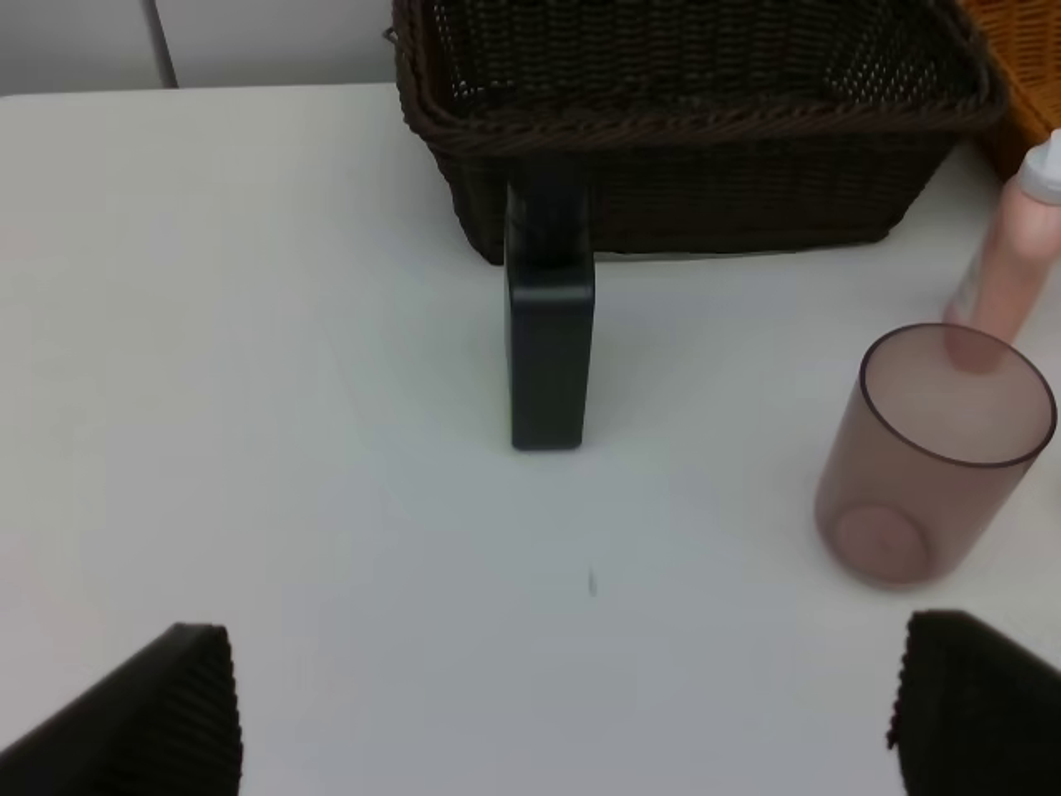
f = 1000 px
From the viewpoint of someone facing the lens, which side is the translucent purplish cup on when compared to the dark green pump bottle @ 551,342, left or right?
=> left
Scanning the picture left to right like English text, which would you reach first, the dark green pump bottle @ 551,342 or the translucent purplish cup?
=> the dark green pump bottle
